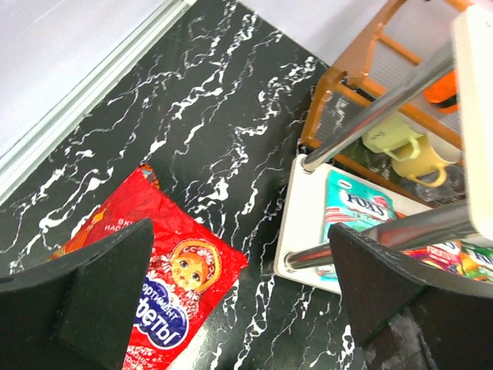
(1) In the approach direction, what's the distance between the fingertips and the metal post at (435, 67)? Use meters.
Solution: About 0.178 m.
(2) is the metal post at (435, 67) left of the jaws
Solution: Nope.
